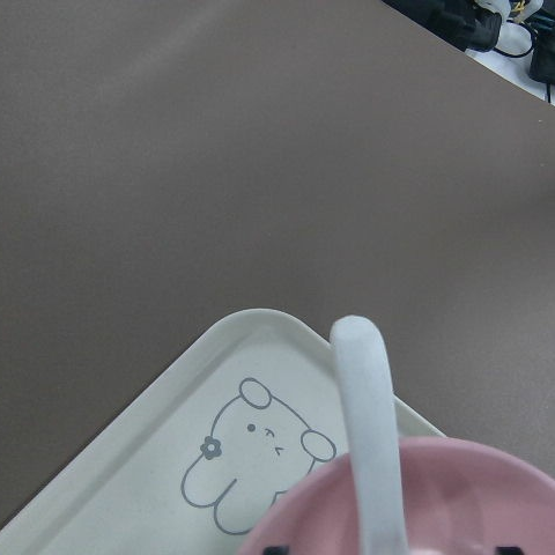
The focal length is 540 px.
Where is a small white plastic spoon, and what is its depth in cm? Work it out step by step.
Pixel: (360, 355)
Edge pixels: (349, 439), (397, 432)
Span in pixels = √((397 - 349)² + (439 - 432)²) = 49 px
Real span ≈ 1.8 cm
Distance = focal length × real span / span in pixels = 540 × 1.8 / 49 = 19.8 cm
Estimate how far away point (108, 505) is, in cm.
23.6
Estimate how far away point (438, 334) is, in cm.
31.3
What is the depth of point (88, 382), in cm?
26.1
